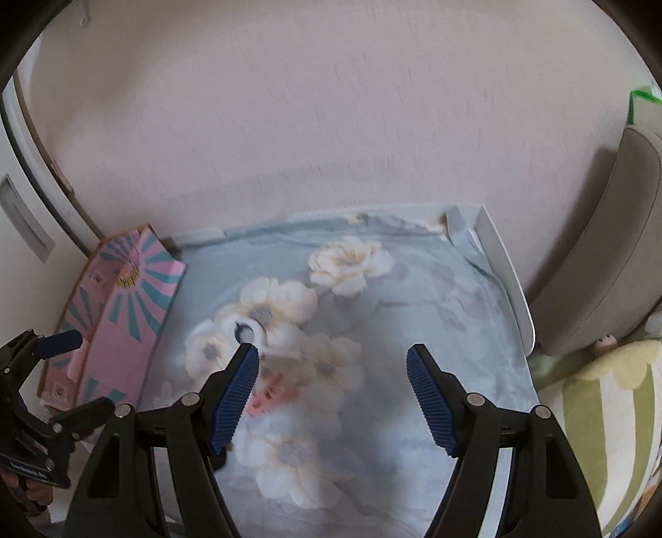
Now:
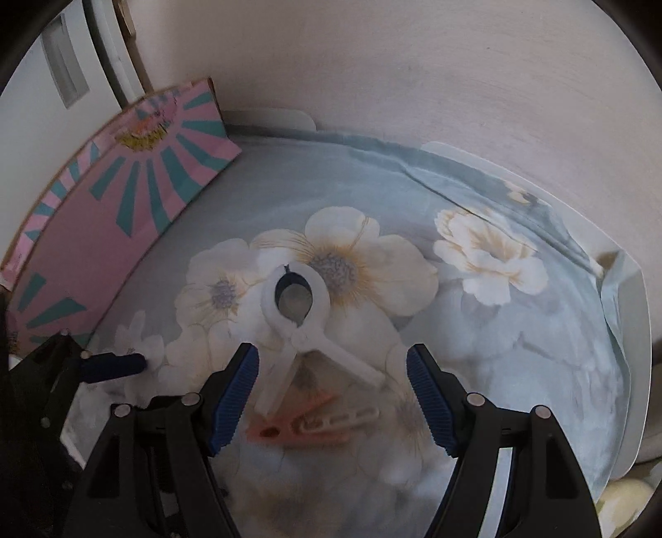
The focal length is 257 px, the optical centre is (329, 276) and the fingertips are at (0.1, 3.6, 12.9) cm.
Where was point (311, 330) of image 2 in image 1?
[259, 347]
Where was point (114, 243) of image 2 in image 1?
[132, 348]
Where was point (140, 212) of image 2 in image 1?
[141, 324]
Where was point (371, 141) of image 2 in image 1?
[259, 230]
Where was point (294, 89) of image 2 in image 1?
[202, 214]
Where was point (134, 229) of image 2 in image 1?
[141, 336]
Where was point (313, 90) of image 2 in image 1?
[213, 211]
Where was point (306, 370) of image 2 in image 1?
[263, 366]
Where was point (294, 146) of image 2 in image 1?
[216, 250]
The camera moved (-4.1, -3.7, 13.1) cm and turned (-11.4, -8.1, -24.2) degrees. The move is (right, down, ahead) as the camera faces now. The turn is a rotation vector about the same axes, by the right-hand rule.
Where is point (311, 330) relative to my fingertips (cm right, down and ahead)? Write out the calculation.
Same point in image 1: (259, 347)
Lens distortion: small
Corrected for the turn = (259, 347) rotated by (11.4, 8.1, 24.2) degrees = (286, 269)
Parallax in y = 269 - 330 = -61 px
Pixels from centre = 269 - 276 = -7 px
Depth = (focal length · move down - pixels from centre · move ahead) / parallax = (257 · (-3.7) - (-7) · 13.1) / (-61) = (-950.9 - (-91.7)) / (-61) = -859.2 / (-61) = 14.1 cm
Right of the camera = (x - centre x) · depth / focal length = (311 - 329) · 14.1 / 257 = -1.0 cm
Down from the camera = (y - centre y) · depth / focal length = (330 - 276) · 14.1 / 257 = 3.0 cm
From the fingertips = (right, down, depth) - fingertips = (-1.0, 3.0, 14.1) - (0.1, 3.6, 12.9) = (-1.1, -0.6, 1.2) cm
Between the fingers? maybe
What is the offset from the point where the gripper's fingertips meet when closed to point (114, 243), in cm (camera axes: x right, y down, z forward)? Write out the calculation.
Same point in image 1: (132, 348)
Lens distortion: too large to triangulate
Estimated depth ≈ 16.0 cm
Right of the camera ≈ -18.4 cm
Down from the camera ≈ -2.8 cm
From the fingertips = (right, down, depth) - fingertips = (-18.4, -2.8, 16.0) - (0.1, 3.6, 12.9) = (-18.5, -6.4, 3.1) cm
Between the fingers? no
